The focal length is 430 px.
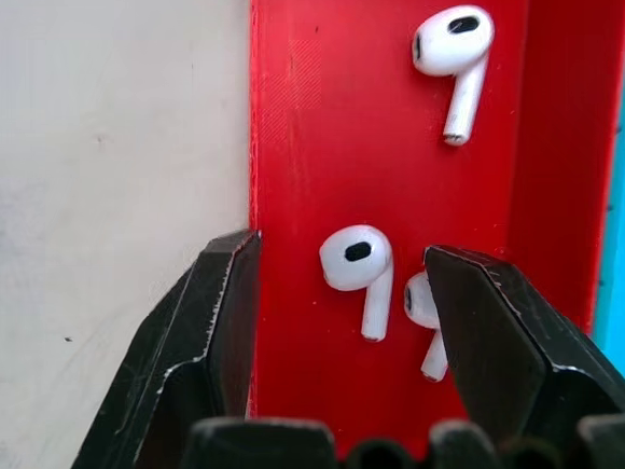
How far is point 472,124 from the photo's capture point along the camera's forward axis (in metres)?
0.111

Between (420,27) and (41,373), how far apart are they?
0.429 feet

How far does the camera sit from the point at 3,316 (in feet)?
0.351

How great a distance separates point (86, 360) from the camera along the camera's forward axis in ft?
0.365

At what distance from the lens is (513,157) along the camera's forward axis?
0.115m

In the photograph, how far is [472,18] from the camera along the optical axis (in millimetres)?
98

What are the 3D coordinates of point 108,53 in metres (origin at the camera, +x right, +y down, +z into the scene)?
(-0.049, -0.044, 0.101)

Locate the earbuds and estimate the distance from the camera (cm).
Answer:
(361,273), 10.6 cm

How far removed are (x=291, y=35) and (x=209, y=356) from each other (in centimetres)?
8.3

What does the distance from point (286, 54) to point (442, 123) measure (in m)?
0.045

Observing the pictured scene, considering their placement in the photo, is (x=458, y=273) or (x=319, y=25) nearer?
(x=458, y=273)

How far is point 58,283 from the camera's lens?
0.354ft

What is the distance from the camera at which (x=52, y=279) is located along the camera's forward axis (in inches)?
4.23

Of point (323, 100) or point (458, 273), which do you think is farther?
point (323, 100)

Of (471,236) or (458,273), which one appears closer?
(458,273)

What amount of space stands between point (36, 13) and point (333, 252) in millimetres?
91

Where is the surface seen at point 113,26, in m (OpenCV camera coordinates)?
(-0.048, -0.050, 0.101)

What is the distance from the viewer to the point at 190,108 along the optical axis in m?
0.105
